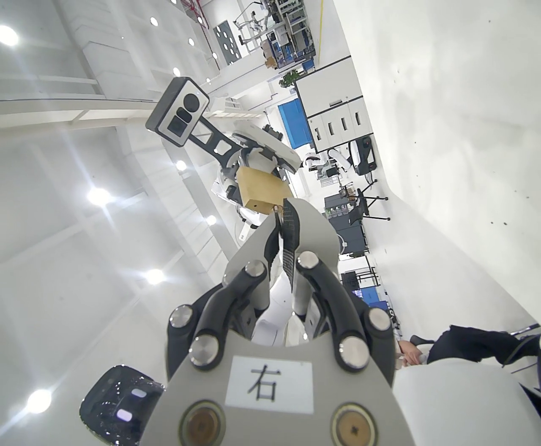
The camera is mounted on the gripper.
extra depth of the spot at pixel [169, 261] over the spot at pixel [380, 13] (metres): 3.60
extra depth of the spot at pixel [491, 210] over the spot at pixel [220, 426] (metres): 0.14
extra depth of the spot at pixel [198, 282] over the spot at pixel [134, 282] (metres): 0.94
camera depth of the spot at pixel [82, 70] (metres): 2.74
3D distance between the spot at pixel [134, 282] and the spot at pixel [82, 70] (metres): 3.47
